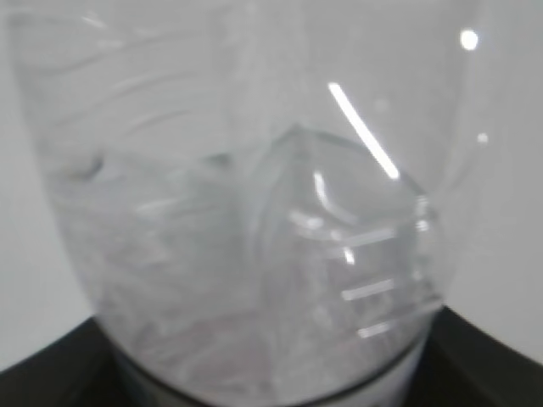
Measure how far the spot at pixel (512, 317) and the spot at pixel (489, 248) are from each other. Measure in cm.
roughly 4.6 centimeters
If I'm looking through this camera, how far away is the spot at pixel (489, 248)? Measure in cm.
roughly 29.0 centimeters
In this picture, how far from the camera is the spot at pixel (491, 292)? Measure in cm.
roughly 28.2 centimeters
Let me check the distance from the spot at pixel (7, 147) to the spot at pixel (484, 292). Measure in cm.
roughly 35.2 centimeters
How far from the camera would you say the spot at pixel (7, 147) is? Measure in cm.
roughly 31.0 centimeters
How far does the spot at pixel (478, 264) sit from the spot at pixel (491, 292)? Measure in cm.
roughly 1.9 centimeters
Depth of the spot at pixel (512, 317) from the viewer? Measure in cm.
roughly 27.4 centimeters
